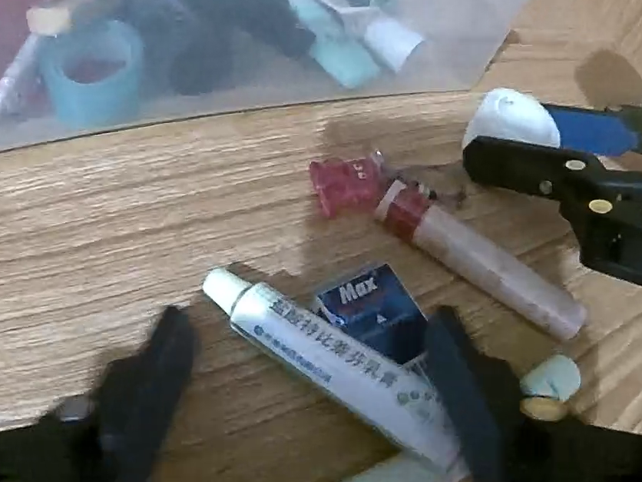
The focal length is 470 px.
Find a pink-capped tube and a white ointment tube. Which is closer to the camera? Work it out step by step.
Pink-capped tube: pixel (464, 249), depth ~ 14.9 cm
White ointment tube: pixel (311, 353), depth ~ 11.3 cm
Depths: 11.3 < 14.9
Answer: white ointment tube
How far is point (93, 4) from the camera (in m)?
0.11
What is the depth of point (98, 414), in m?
0.07
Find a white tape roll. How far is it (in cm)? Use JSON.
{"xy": [514, 118], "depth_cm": 17.6}
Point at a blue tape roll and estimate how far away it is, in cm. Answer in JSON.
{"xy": [91, 71], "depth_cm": 13.4}
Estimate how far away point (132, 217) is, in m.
0.14
